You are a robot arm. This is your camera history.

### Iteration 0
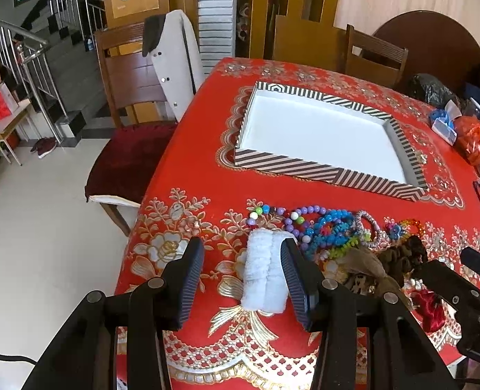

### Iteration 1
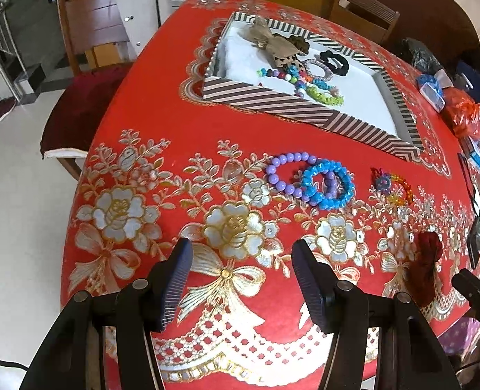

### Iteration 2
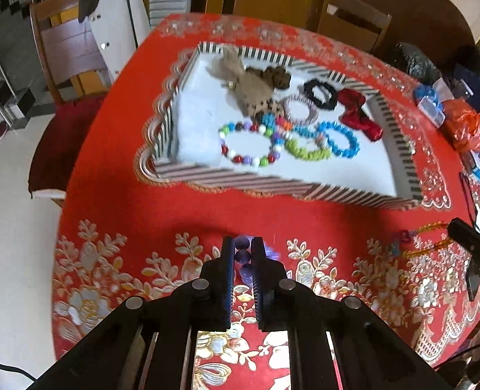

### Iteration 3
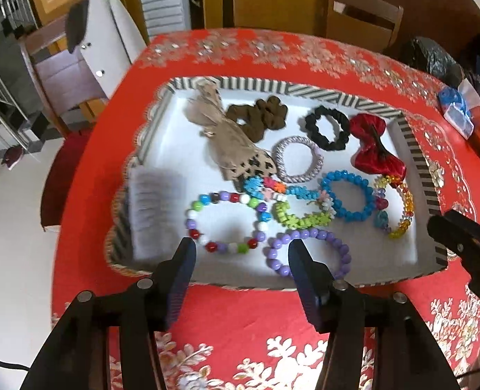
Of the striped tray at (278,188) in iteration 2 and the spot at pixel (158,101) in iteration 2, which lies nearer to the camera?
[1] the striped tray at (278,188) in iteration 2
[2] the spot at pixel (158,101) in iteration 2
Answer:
[1] the striped tray at (278,188) in iteration 2
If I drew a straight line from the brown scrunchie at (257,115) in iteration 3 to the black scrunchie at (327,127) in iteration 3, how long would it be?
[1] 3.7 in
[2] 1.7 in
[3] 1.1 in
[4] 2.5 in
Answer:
[1] 3.7 in
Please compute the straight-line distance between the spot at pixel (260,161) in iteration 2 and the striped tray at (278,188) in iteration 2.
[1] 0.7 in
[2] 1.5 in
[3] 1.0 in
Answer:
[2] 1.5 in
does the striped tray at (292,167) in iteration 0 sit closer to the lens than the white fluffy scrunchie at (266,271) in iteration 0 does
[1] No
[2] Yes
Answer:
[1] No
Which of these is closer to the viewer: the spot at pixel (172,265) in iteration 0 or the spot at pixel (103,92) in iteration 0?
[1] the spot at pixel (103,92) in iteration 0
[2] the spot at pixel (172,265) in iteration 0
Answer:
[2] the spot at pixel (172,265) in iteration 0
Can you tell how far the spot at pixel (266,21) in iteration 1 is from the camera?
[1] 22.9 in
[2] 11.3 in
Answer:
[2] 11.3 in
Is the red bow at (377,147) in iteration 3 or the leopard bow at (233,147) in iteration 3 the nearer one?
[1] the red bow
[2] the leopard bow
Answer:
[2] the leopard bow
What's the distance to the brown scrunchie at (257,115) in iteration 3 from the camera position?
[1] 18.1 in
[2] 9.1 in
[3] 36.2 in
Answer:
[2] 9.1 in
